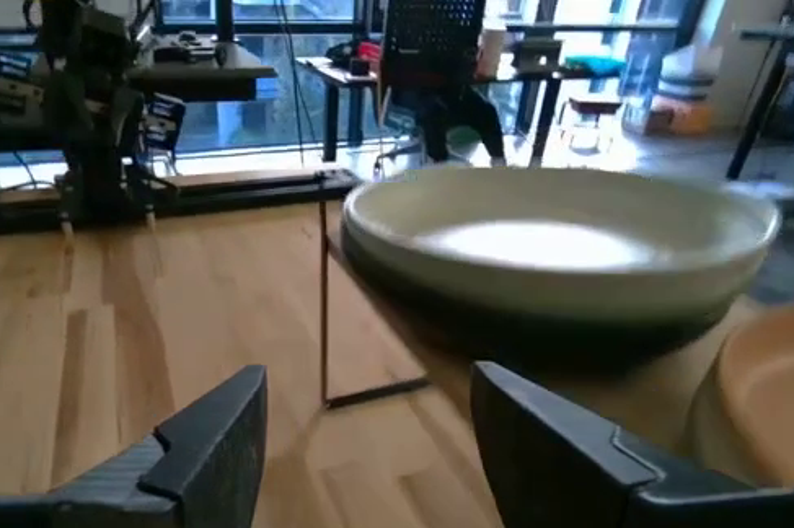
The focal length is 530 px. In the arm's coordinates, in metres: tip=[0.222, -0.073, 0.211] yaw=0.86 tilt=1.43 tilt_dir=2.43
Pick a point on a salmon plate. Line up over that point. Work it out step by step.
Salmon plate: pixel (778, 375)
Going straight down, the gripper lands: below the picture
Gap right in the picture ~ 0.168 m
Gap up in the picture ~ 0.077 m
Picture right, in the arm's axes = (cos(yaw), sin(yaw)) = (cos(0.86), sin(0.86)) = (0.652, 0.758)
Picture up, in the arm's axes = (-sin(yaw), cos(yaw)) = (-0.758, 0.652)
Move = gap right * picture right + gap up * picture up = 0.168 * (0.652, 0.758) + 0.077 * (-0.758, 0.652) = (0.051, 0.178) m
Goal = tip + move = (0.222, -0.073) + (0.051, 0.178) = (0.273, 0.105) m
Length of the move = sqrt(0.051**2 + 0.178**2) = 0.185 m
Already lined up (within 0.02 m)? 0.185 >= 0.02, so no
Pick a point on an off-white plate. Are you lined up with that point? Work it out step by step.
Off-white plate: pixel (558, 245)
Going straight down, the gripper lands: below the picture
Gap right in the picture ~ 0.127 m
Gap up in the picture ~ 0.195 m
Picture right, in the arm's axes = (cos(yaw), sin(yaw)) = (cos(0.86), sin(0.86)) = (0.652, 0.758)
Picture up, in the arm's axes = (-sin(yaw), cos(yaw)) = (-0.758, 0.652)
Move = gap right * picture right + gap up * picture up = 0.127 * (0.652, 0.758) + 0.195 * (-0.758, 0.652) = (-0.065, 0.223) m
Goal = tip + move = (0.222, -0.073) + (-0.065, 0.223) = (0.157, 0.150) m
Length of the move = sqrt((-0.065)**2 + 0.223**2) = 0.232 m
Lined up (within 0.02 m)? 0.232 >= 0.02, so no
